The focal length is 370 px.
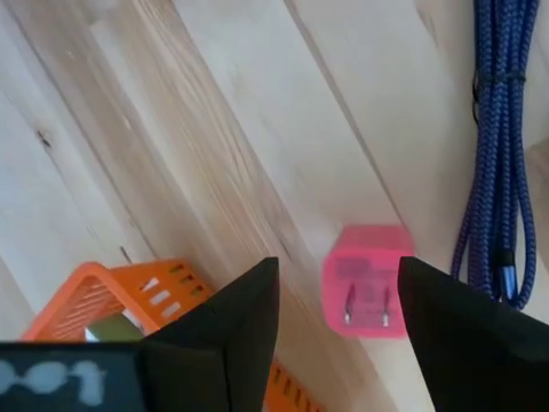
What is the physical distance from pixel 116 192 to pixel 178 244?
0.141ft

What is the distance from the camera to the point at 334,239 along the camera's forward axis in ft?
0.554

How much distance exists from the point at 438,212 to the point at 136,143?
14.7cm

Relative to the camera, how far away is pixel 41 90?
202 millimetres

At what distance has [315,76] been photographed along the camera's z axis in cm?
15.7

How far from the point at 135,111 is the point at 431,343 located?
16.7 centimetres

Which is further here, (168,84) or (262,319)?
(168,84)

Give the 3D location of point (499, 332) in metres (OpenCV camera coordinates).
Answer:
(0.039, 0.022, 0.060)

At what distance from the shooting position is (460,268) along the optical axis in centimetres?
15.2

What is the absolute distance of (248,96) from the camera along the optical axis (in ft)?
0.552

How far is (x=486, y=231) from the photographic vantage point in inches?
5.36

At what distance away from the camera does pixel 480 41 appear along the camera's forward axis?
0.128 meters

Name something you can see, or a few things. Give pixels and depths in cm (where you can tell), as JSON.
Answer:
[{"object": "coiled blue-purple cable", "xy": [502, 172]}, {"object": "small pink plug block", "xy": [366, 285], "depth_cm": 13.3}]

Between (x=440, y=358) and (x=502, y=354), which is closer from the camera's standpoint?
(x=502, y=354)

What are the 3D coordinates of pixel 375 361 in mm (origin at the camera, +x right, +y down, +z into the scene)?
(49, 75, 175)

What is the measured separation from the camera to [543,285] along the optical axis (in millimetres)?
144

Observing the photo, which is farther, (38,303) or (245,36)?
(38,303)

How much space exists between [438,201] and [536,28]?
0.242ft
